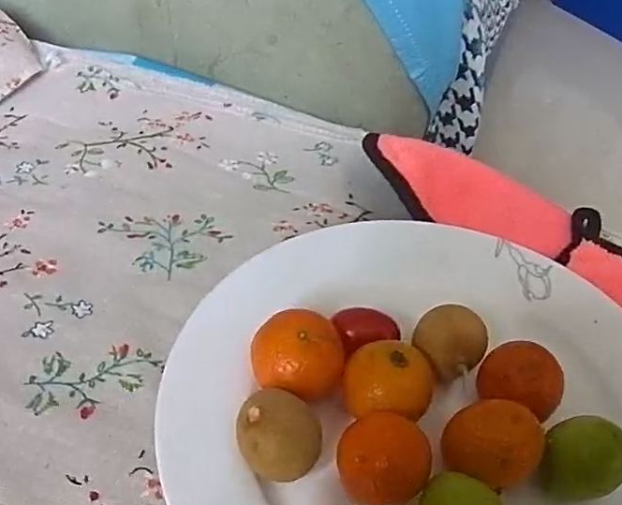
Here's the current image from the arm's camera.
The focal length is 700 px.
**Question:** what depth is pixel 188,445 at
1: 37 cm 2: 21 cm 3: 12 cm
**Answer:** 2

**Question:** Pick the nearer of pixel 372,213 and pixel 473,288.
1: pixel 473,288 2: pixel 372,213
**Answer:** 1

**Question:** how far away is pixel 372,213 from pixel 509,83
1: 51 cm 2: 100 cm
**Answer:** 2

